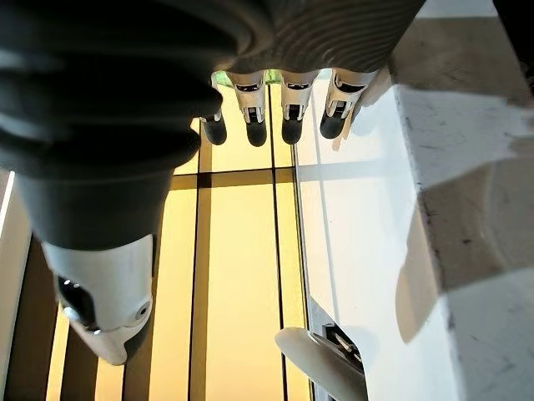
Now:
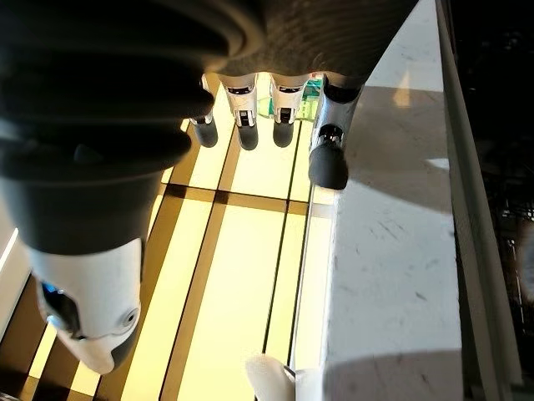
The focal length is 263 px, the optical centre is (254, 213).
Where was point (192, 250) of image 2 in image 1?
[187, 236]
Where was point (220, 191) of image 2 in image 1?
[202, 174]
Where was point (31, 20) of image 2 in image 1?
on the gripper
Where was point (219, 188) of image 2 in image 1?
[199, 171]
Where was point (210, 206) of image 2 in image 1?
[196, 193]
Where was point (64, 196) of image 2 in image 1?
on the gripper
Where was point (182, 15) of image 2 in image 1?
on the gripper
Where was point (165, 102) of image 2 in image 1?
on the gripper
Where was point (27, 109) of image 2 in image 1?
on the gripper
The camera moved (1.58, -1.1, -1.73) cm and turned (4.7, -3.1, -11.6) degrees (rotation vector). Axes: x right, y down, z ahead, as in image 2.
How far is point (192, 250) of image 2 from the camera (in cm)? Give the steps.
In image 1: (187, 236)
Lens distortion: small
With the camera's turn undone = (187, 236) rotated by (-4.7, 3.1, 11.6) degrees = (196, 245)
Parallax in y = 245 − 250 = -5 px, too small to triangulate
Depth by eye ≈ 85.4 cm
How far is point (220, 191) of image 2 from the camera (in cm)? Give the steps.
In image 1: (202, 174)
Lens distortion: small
With the camera's turn undone = (202, 174) rotated by (-4.7, 3.1, 11.6) degrees = (224, 188)
Parallax in x = 224 − 220 = 4 px, too small to triangulate
Depth by eye ≈ 89.1 cm
